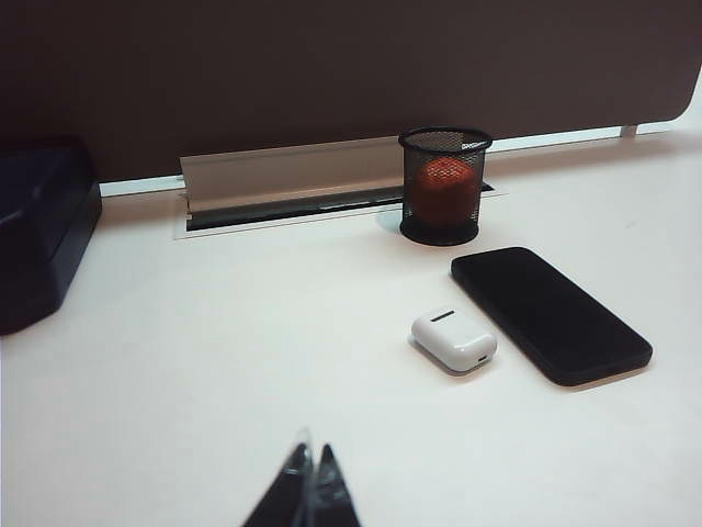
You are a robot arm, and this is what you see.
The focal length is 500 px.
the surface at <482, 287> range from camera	40.9 cm
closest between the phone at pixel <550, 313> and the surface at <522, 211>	the phone at pixel <550, 313>
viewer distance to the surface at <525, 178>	65.7 cm
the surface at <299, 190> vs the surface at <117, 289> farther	the surface at <299, 190>
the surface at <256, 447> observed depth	28.9 cm
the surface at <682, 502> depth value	25.0 cm
